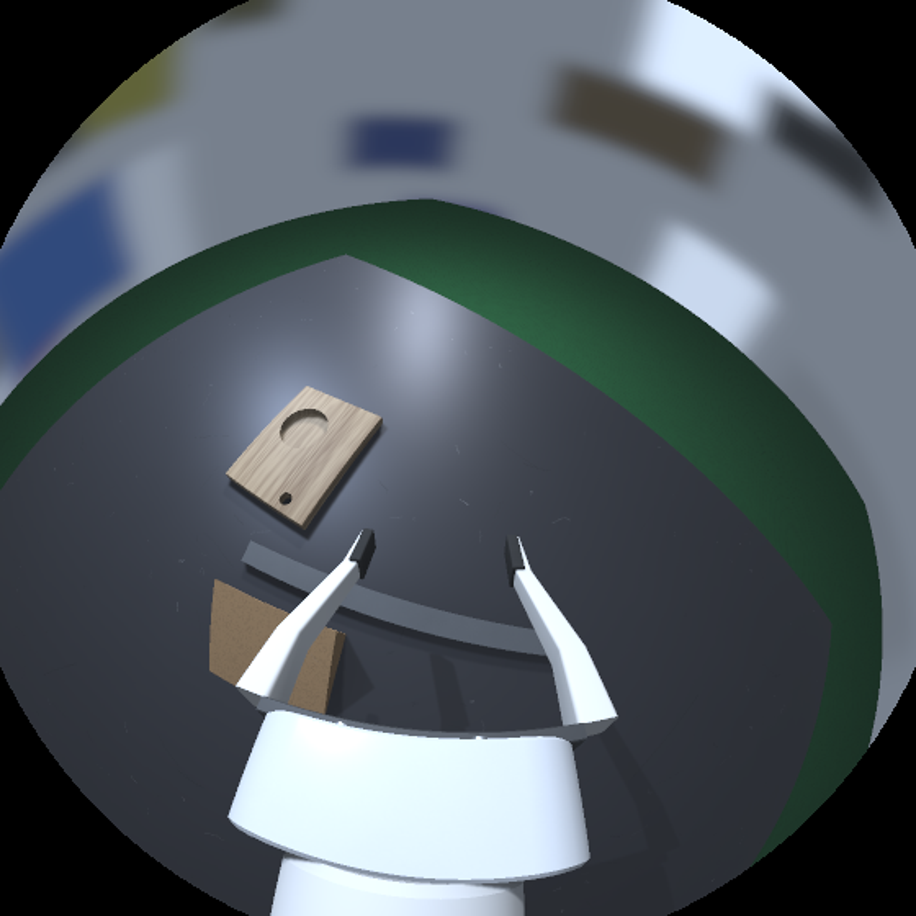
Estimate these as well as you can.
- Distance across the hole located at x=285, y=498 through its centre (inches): 0.4
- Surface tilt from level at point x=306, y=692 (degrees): 23
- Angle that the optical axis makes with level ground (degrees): 54
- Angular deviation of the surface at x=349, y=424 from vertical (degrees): 90
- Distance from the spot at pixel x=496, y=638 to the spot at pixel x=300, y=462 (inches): 7.8
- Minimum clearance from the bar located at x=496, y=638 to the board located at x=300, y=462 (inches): 1.0
